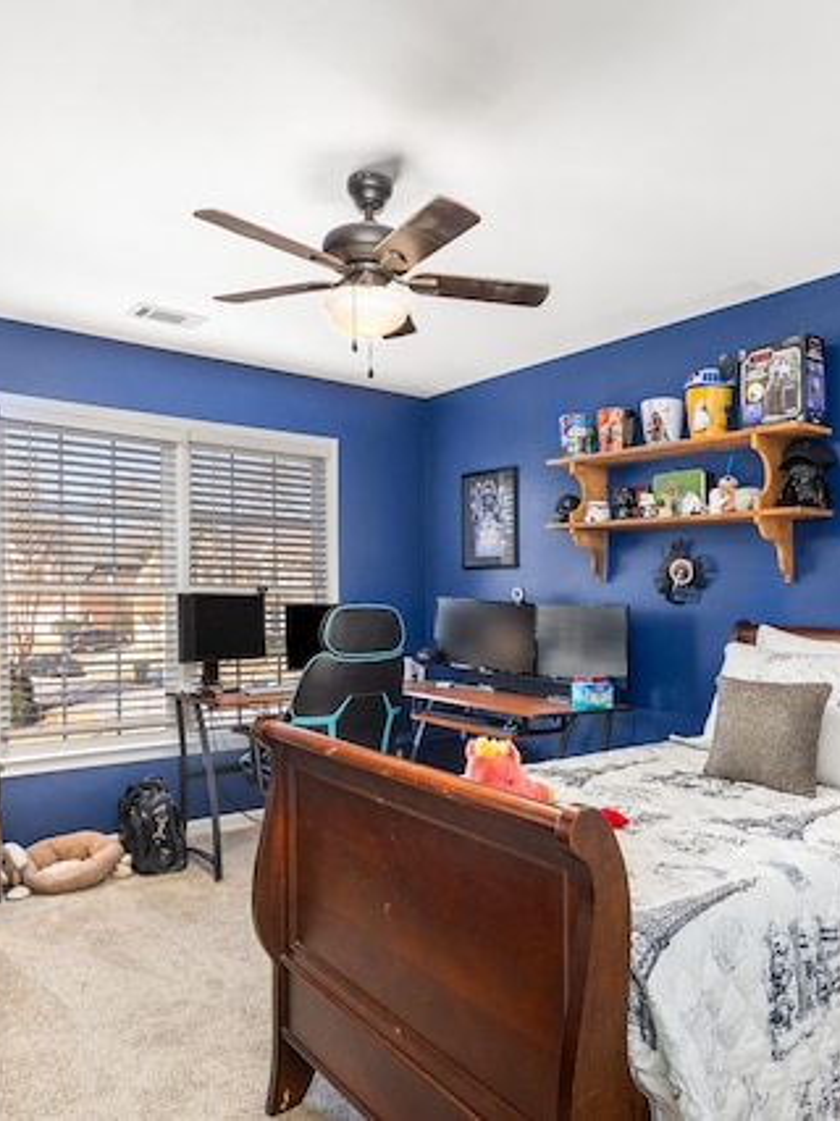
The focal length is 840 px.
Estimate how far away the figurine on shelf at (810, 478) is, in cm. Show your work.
Edges: (806, 439), (806, 507)
Actual size: about 27.0 cm
Size in pixels = 507 - 439 = 68 px
Distance = focal length * actual size / size in pixels = 840 * 27.0 / 68 = 333.5 cm
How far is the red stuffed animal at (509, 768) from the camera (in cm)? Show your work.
Edges: (464, 768), (554, 795)
Actual size: about 22.2 cm
Size in pixels = sqrt((554 - 464)^2 + (795 - 768)^2) = 94 px
Distance = focal length * actual size / size in pixels = 840 * 22.2 / 94 = 198.4 cm
